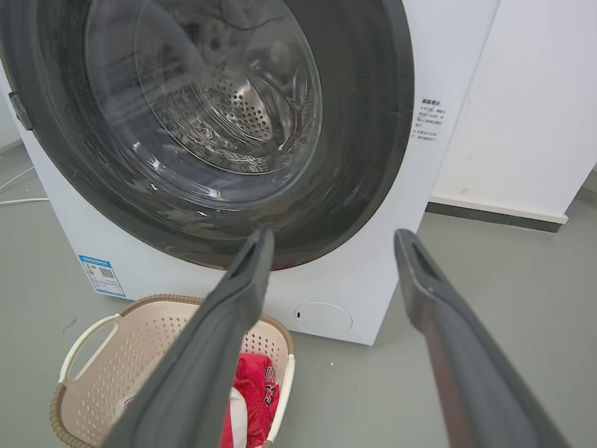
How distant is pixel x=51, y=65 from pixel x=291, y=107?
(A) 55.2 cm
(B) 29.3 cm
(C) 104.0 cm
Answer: B
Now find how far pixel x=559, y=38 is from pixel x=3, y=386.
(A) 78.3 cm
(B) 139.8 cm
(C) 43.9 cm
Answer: B
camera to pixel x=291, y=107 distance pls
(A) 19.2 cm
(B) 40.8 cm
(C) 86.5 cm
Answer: B
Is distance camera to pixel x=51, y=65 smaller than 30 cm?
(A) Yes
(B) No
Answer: B
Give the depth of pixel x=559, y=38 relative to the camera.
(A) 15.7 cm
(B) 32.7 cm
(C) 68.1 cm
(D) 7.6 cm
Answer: C
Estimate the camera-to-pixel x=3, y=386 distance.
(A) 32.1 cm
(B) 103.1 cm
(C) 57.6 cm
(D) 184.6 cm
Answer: C
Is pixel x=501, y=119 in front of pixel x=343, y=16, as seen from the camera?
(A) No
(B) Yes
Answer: A
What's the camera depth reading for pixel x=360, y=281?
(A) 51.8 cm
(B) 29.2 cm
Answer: A
